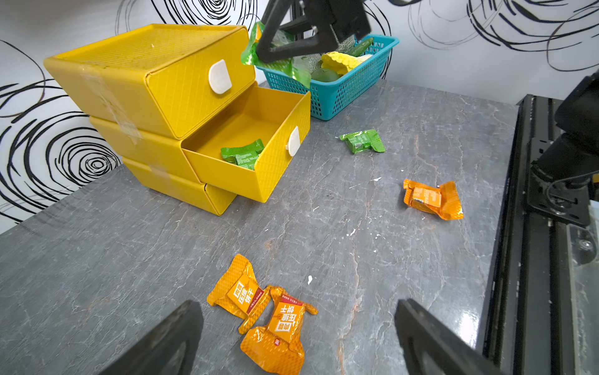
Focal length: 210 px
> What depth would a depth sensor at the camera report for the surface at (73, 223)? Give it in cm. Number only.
39
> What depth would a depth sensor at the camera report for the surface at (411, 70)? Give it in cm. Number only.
67
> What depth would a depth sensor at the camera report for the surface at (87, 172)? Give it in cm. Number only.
48
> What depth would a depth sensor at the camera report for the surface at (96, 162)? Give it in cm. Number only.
49
